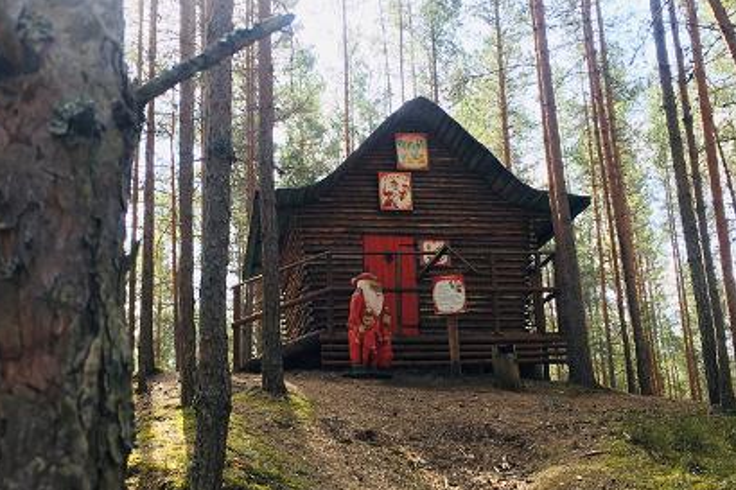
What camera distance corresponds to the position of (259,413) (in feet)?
32.2

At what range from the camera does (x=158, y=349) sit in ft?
94.9

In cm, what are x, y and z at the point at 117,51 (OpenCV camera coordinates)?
(-64, -50, 188)

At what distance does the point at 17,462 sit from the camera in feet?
5.01

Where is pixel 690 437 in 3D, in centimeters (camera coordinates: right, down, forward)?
(370, 219, 892)

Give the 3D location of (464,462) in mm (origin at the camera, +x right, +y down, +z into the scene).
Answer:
(1140, 2582, 9192)

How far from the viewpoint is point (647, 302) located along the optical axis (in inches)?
1351

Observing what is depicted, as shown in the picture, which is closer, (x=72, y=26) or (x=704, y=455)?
(x=72, y=26)

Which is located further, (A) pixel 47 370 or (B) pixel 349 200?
(B) pixel 349 200

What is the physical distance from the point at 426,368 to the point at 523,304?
2.99m

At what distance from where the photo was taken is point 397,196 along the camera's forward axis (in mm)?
17218

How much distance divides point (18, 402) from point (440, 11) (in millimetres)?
24726

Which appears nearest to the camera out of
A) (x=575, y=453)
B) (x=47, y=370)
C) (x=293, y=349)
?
(x=47, y=370)

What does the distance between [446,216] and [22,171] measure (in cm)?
1597

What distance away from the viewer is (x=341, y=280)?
1656 centimetres

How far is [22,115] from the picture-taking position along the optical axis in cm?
168

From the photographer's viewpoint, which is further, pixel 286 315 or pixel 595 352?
pixel 595 352

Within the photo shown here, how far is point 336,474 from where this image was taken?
8123 mm

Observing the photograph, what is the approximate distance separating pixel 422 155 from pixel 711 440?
32.9 feet

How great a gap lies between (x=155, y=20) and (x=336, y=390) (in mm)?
8325

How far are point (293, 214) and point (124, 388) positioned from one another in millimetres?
15235

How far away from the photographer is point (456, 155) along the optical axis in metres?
17.8

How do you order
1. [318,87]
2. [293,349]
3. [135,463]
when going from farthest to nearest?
[318,87]
[293,349]
[135,463]
